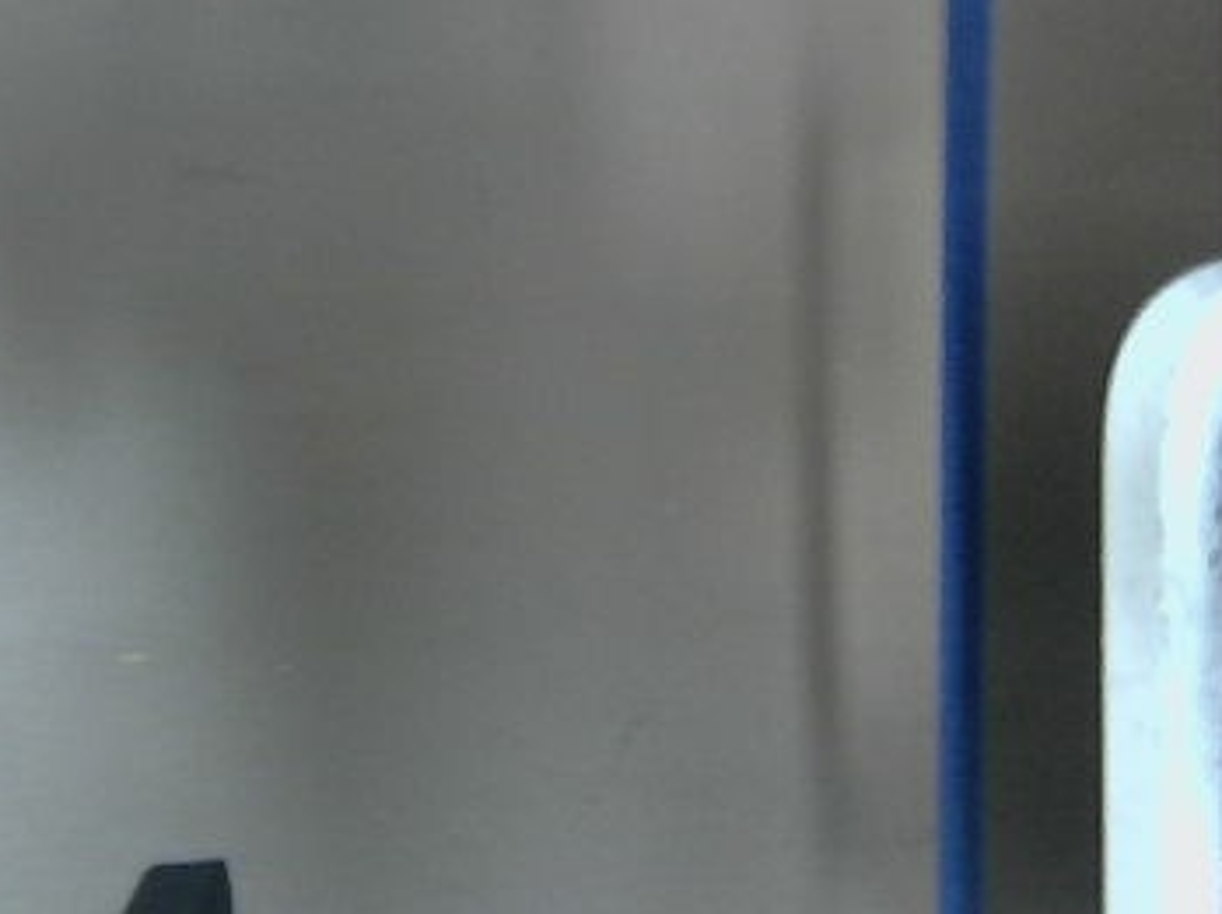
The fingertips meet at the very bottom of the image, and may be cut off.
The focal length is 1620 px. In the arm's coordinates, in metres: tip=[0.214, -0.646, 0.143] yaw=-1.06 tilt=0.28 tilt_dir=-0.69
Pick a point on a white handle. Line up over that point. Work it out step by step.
White handle: at (1167, 691)
Where the gripper would land: (460, 612)
Offset right in the image ≈ 0.059 m
Offset up in the image ≈ 0.012 m, ignoring height (the point only appears below the landing spot because of the viewpoint)
Image right, in the arm's axes = (cos(yaw), sin(yaw)) = (cos(-1.06), sin(-1.06)) = (0.489, -0.872)
Image up, in the arm's axes = (-sin(yaw), cos(yaw)) = (0.872, 0.489)
Move = offset right × image right + offset up × image up = 0.059 × (0.489, -0.872) + 0.012 × (0.872, 0.489) = (0.039, -0.046) m
New position = tip + move = (0.214, -0.646) + (0.039, -0.046) = (0.253, -0.692) m
Length of the move = √(0.039² + (-0.046)²) = 0.060 m
Lined up before the move (within 0.02 m)? 0.060 ≥ 0.02, so no
